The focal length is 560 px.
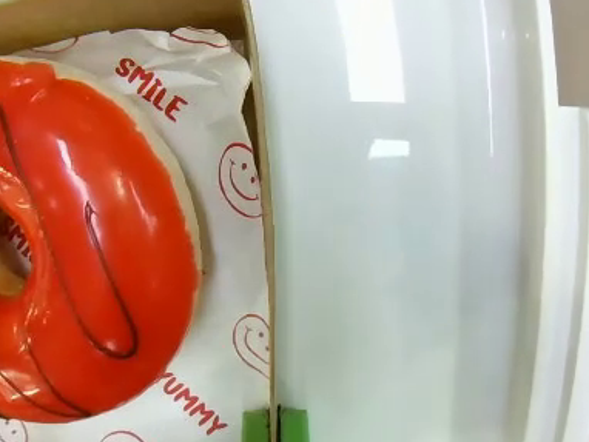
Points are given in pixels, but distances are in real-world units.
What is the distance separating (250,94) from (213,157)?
0.017 m

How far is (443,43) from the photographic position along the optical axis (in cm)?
12.8

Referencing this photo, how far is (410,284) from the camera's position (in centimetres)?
14.0

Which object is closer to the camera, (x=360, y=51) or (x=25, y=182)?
(x=25, y=182)

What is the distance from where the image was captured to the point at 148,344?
0.382 feet

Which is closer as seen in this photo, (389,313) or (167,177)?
(167,177)

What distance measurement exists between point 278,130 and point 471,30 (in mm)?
54

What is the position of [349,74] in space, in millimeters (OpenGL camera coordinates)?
(14, 36, -132)

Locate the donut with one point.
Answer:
[33,259]

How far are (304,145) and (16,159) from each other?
2.65 inches

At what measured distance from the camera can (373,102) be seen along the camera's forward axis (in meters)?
0.133

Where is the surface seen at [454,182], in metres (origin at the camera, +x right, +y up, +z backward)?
(0.039, 0.010, -0.133)

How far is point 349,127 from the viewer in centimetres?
13.5

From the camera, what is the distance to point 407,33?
0.422 ft

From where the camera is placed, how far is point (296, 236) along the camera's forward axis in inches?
5.51

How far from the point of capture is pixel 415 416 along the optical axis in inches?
5.80

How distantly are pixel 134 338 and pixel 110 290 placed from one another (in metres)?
0.012
